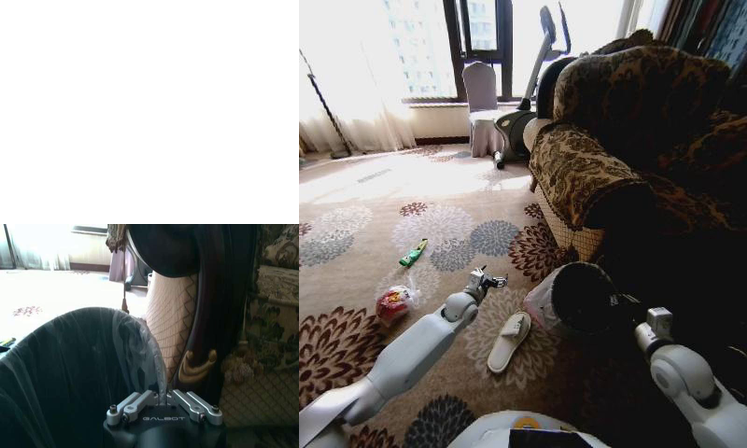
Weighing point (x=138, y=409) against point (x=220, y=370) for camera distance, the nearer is point (x=138, y=409).
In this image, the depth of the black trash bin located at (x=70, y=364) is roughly two hundred twenty-eight millimetres.
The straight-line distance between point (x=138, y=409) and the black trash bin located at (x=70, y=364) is one hundred forty-five millimetres.
